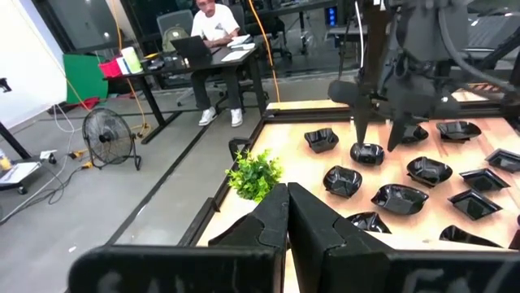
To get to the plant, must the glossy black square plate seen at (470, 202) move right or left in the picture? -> left
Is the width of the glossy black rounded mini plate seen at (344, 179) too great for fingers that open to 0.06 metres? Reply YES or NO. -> YES
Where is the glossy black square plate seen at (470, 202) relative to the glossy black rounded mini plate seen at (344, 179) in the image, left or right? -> right
